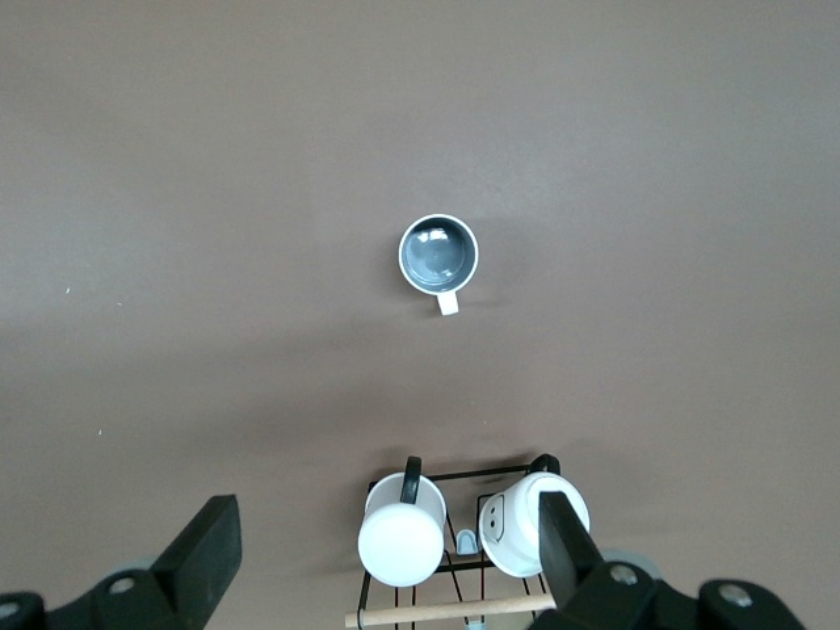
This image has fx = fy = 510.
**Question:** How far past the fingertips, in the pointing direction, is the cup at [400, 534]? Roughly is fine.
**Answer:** about 0.32 meters

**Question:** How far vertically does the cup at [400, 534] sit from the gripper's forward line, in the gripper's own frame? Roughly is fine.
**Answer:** 0.20 meters down

